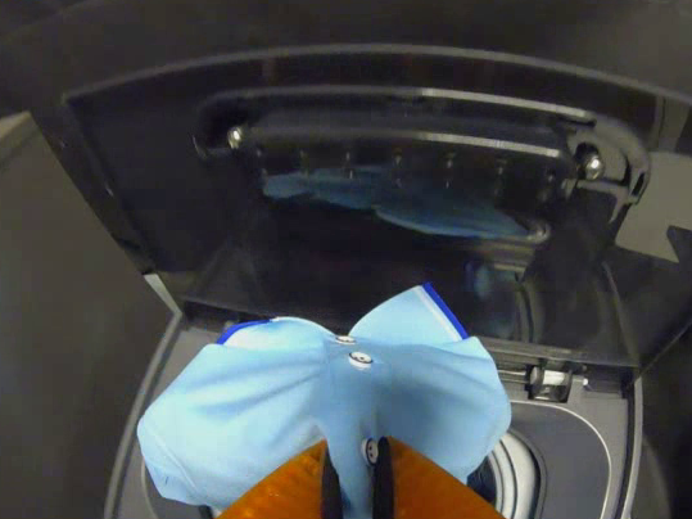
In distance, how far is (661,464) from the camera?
222 mm

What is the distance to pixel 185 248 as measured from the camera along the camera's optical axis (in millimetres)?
273

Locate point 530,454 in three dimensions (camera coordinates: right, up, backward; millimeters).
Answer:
(138, -166, -261)

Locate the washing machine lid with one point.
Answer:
(428, 210)

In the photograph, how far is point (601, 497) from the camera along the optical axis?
19.5 centimetres

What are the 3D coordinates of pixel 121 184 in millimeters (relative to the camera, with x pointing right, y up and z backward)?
(-149, 58, -247)

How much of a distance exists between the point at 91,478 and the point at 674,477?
45.0 cm

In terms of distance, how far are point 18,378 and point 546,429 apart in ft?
1.18

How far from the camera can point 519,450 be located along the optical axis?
263 millimetres

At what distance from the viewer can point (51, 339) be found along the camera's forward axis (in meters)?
0.23

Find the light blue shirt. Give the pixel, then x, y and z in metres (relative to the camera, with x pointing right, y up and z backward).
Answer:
[324,396], at (-0.009, -0.060, -0.154)

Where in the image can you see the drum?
(510, 479)

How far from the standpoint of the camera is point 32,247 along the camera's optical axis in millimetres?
218

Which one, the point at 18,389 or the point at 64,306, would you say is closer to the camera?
the point at 18,389

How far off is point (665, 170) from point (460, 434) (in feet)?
0.50

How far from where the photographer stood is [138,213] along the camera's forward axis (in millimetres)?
264

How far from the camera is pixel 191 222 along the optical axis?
253 mm

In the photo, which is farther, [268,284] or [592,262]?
[268,284]

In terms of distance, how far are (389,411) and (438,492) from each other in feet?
0.17

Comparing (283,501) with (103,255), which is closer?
(283,501)
